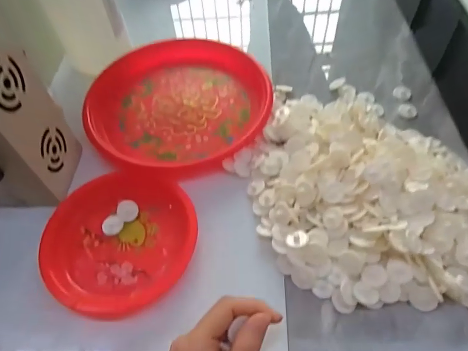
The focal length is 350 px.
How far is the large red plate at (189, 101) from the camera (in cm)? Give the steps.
Edges: (81, 110), (271, 110)
True span ≈ 25.5 cm
Span in the image = 271 - 81 = 190 px
Depth = focal length * true span / span in the image = 350 * 25.5 / 190 = 47.0 cm
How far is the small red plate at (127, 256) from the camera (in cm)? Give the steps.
Edges: (39, 244), (196, 243)
True span ≈ 15.9 cm
Span in the image = sqrt((196 - 39)^2 + (244 - 243)^2) = 157 px
Depth = focal length * true span / span in the image = 350 * 15.9 / 157 = 35.4 cm
